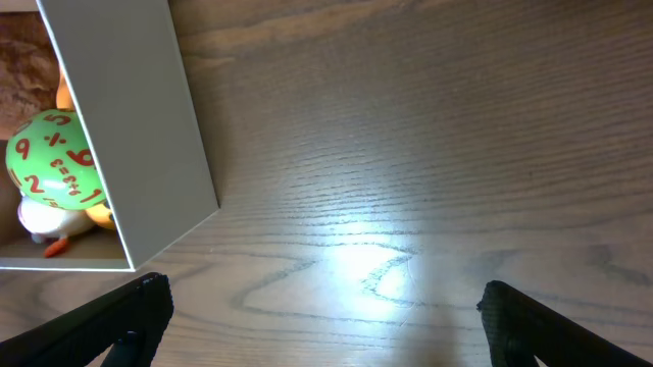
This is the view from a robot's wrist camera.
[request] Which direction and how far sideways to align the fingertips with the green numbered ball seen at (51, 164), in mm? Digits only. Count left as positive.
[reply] 165
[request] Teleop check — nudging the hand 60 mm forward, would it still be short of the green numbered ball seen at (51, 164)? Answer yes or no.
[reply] yes
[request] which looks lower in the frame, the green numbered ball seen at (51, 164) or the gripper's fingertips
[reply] the gripper's fingertips
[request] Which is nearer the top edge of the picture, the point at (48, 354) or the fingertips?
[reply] the fingertips
